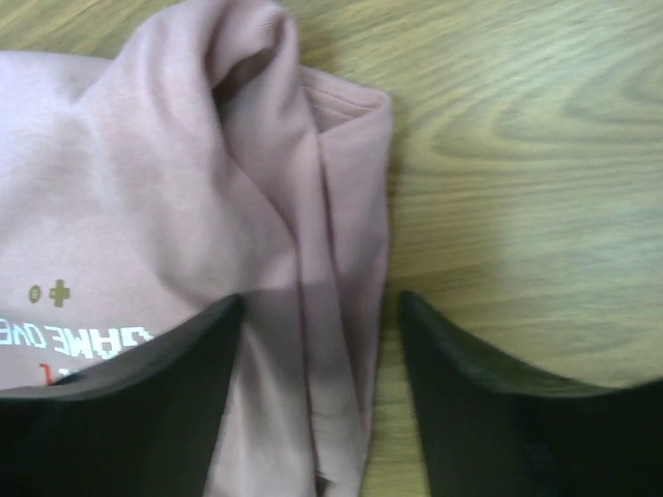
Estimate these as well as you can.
Point column 491, row 473 is how far from the camera? Answer in cm. Tell me briefly. Depth: 6.8 centimeters.
Okay, point column 84, row 201 versus point column 193, row 135: which one's closer to the camera? Tell me briefly. Point column 193, row 135, I think.
Is it point column 451, row 461 or point column 248, row 165 that's farther from the camera? Tell me briefly. Point column 248, row 165.
quick q: point column 297, row 214 under 7 centimeters from the cam? No
Point column 491, row 187 — depth? Answer in cm. Tell me briefly. Estimated at 12.7 centimeters.
